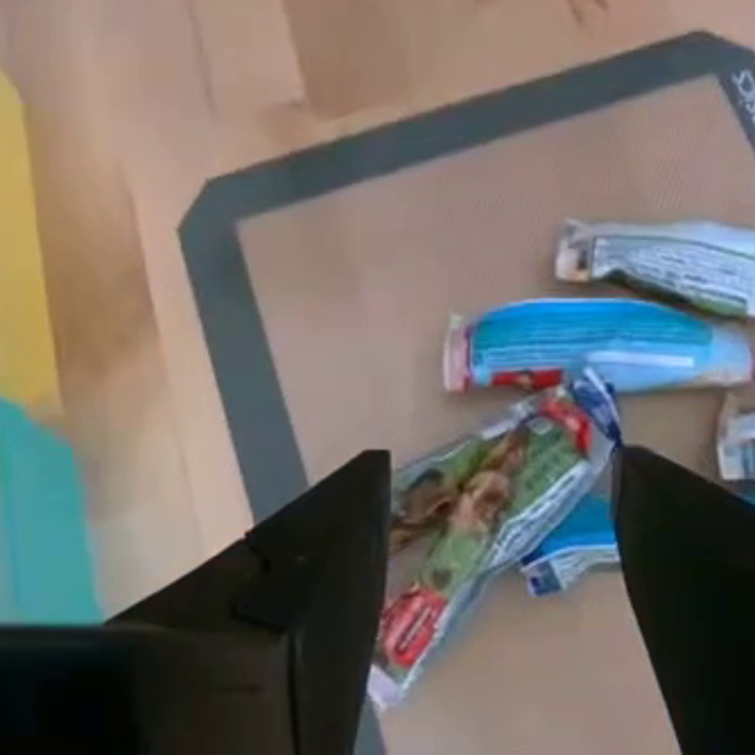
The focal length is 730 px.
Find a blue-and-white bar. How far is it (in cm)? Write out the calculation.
Location: (602, 346)
Edge pixels: (446, 345), (751, 345)
Apparent size = 751 - 446 = 305 px
Real size: about 12.7 cm
Distance from the camera = focal length * real size / apparent size = 730 * 12.7 / 305 = 30.4 cm
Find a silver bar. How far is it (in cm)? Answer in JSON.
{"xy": [722, 274], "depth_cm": 30.7}
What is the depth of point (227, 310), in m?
0.336
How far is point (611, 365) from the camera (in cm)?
29.8
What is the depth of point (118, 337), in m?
0.336
